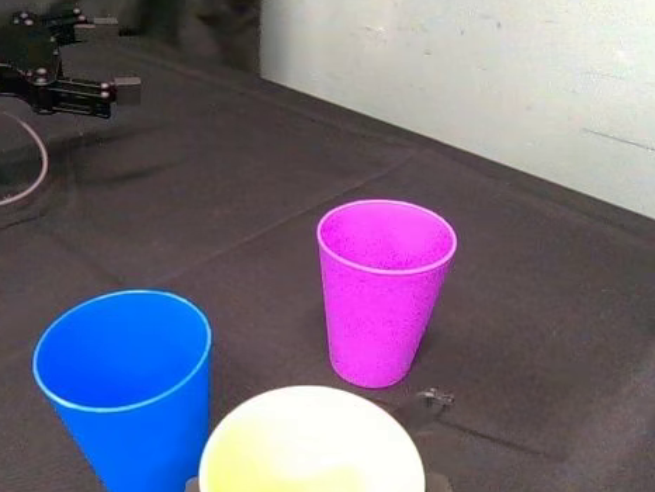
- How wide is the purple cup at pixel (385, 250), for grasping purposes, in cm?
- About 5.4 cm
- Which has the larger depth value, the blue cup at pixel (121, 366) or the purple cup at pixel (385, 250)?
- The purple cup
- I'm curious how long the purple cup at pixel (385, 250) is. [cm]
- About 9.6 cm
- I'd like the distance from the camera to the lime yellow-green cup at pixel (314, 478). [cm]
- About 18.5 cm
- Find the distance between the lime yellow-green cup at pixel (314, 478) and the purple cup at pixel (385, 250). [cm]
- About 15.2 cm
